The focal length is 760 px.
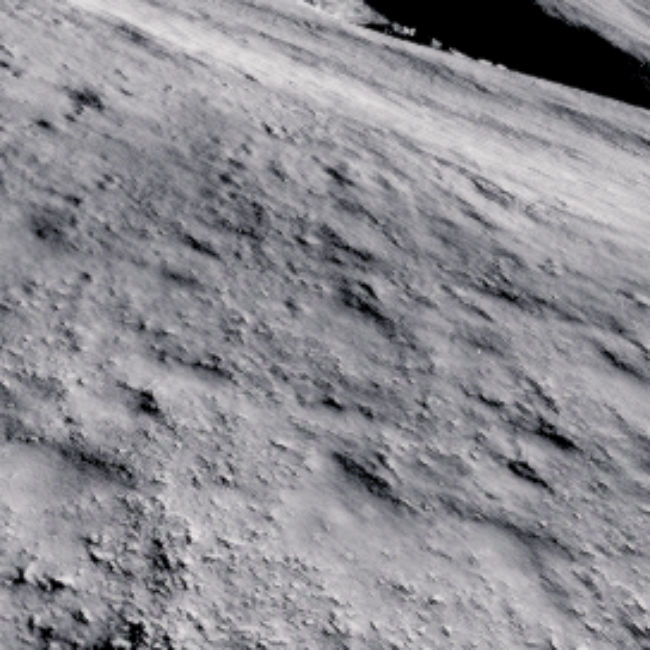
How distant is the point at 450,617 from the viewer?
19.4 feet

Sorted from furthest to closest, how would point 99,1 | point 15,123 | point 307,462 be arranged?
1. point 99,1
2. point 15,123
3. point 307,462

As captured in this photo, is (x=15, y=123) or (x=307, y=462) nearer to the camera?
(x=307, y=462)

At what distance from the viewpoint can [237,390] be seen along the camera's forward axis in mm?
8496

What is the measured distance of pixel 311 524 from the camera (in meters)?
6.67

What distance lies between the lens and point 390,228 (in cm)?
1436

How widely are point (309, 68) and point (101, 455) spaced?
109ft

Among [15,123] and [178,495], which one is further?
[15,123]

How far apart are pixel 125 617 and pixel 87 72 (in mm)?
15010

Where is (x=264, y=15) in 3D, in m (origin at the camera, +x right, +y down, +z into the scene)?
(-3.30, -18.73, 54.11)

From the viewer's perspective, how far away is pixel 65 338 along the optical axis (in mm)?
8709

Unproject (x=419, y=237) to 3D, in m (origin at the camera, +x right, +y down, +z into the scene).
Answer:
(1.77, -1.48, 14.28)

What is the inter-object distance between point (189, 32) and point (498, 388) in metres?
28.2

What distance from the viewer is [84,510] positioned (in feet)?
20.7

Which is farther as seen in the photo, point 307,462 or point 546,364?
point 546,364

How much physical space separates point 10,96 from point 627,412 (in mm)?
11875

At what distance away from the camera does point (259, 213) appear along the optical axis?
13.3 metres

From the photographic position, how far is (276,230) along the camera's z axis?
12854 mm

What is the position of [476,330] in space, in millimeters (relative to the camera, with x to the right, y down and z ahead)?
(2261, 126, 11249)

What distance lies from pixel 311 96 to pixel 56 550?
2129cm

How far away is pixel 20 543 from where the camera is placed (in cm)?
583

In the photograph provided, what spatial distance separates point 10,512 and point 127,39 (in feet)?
64.4

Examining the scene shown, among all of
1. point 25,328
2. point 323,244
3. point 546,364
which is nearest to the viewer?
point 25,328
